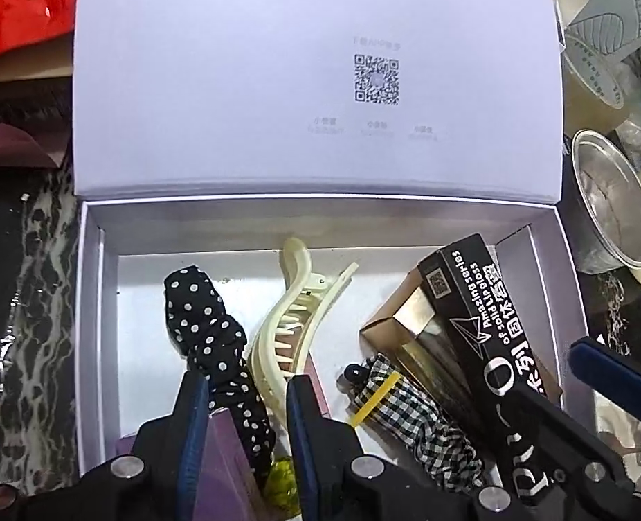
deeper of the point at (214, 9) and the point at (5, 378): the point at (5, 378)
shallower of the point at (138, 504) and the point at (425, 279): the point at (138, 504)
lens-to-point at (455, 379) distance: 17.7 cm
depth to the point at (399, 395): 17.2 cm
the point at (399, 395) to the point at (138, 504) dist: 12.8 cm
